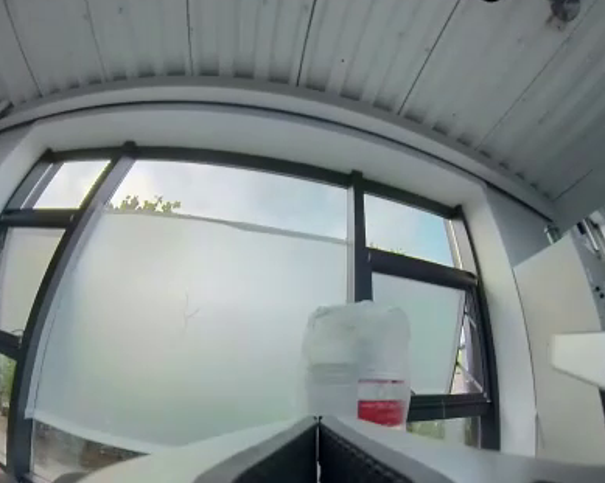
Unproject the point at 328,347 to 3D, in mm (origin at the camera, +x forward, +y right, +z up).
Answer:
(435, 53, -212)

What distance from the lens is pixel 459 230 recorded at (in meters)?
1.668

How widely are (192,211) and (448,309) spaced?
1744mm

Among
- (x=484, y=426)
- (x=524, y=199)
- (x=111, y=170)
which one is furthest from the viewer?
(x=524, y=199)

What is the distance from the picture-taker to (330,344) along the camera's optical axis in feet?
1.434

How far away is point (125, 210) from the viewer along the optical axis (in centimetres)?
131.5

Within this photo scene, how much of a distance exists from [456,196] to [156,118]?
7.324 ft

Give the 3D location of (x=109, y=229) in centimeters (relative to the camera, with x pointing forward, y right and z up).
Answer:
(122.9, -115.4, 13.1)

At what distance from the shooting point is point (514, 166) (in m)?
1.652

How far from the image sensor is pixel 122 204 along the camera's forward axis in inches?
53.53

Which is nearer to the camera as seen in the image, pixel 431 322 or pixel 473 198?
pixel 431 322

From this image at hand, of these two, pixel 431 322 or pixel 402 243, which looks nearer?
pixel 431 322

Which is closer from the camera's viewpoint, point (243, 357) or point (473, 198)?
point (243, 357)

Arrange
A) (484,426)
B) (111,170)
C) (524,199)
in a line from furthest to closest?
(524,199)
(111,170)
(484,426)

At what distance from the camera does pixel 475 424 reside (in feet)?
3.043

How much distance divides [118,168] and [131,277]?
88.8 cm

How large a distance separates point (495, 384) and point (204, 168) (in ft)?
7.646

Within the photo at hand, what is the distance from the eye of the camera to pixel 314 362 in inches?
17.15

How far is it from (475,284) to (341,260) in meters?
0.955

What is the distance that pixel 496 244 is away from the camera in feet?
4.236

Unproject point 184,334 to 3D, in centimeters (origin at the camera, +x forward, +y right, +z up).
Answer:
(97.1, -56.0, -41.2)

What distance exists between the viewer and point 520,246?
51.79 inches

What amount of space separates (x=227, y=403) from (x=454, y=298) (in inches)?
60.19
